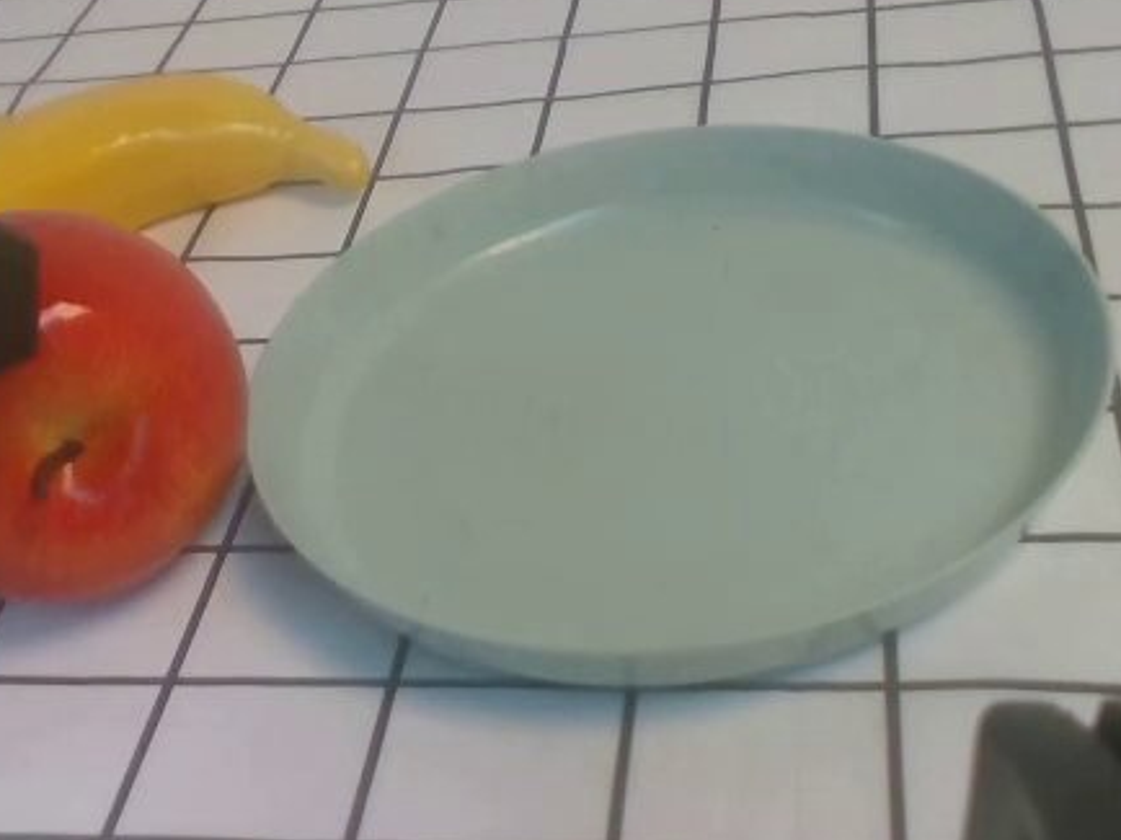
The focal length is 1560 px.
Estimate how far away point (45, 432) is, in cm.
31.2
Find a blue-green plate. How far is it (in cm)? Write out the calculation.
Pixel: (709, 396)
Opposite edges: (253, 435), (1111, 378)
Size in pixels = sqrt((1111 - 253)^2 + (435 - 378)^2) = 860 px
Real size ≈ 18.7 cm
Depth = focal length * real size / size in pixels = 1560 * 18.7 / 860 = 33.9 cm
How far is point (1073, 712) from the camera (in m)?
0.106
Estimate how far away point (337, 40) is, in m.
0.566
